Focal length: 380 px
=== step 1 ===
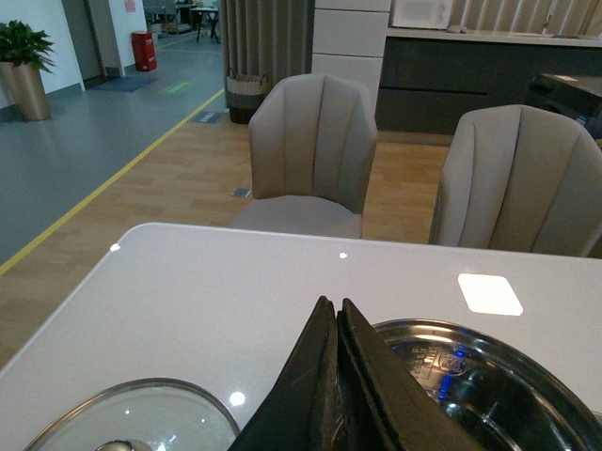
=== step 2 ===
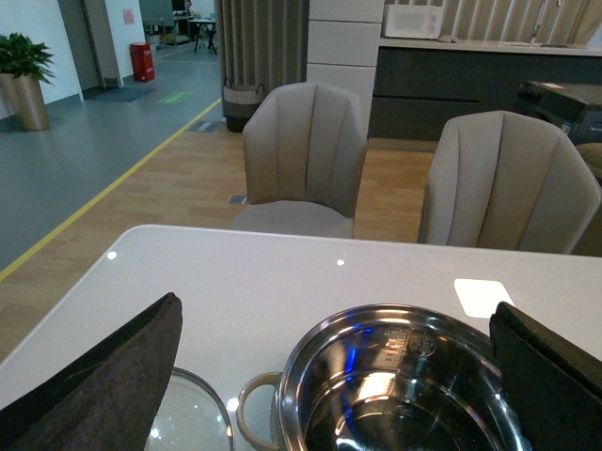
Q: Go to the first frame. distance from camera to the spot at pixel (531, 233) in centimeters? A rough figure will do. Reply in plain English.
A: The depth is 114 cm.
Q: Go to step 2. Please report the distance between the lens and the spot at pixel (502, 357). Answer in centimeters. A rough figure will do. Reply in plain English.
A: I'd say 9 cm.
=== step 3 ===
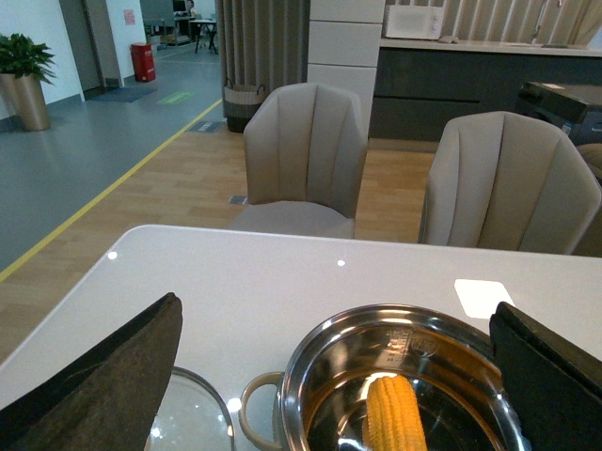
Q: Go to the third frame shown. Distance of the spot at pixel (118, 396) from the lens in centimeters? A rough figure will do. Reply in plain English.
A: 7 cm from the camera.
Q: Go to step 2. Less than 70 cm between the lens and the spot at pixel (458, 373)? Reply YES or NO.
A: YES
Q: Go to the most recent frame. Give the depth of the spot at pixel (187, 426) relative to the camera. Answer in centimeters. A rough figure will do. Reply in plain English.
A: Looks like 43 cm.
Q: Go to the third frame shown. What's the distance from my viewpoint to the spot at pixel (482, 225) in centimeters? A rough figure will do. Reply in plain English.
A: Roughly 120 cm from the viewpoint.
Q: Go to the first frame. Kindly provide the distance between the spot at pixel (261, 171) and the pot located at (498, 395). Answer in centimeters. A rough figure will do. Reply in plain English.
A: Just about 123 cm.
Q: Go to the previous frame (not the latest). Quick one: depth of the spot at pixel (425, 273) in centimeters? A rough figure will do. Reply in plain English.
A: About 70 cm.
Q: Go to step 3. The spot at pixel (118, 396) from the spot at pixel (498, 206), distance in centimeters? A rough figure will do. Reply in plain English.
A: Just about 127 cm.
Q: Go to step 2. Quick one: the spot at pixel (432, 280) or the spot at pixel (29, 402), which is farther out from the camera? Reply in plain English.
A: I think the spot at pixel (432, 280).
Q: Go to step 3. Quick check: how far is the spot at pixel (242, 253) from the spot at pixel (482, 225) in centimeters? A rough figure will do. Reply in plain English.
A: 84 cm
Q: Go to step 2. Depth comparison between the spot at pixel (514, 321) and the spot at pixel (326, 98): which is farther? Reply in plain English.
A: The spot at pixel (326, 98) is the farther one.
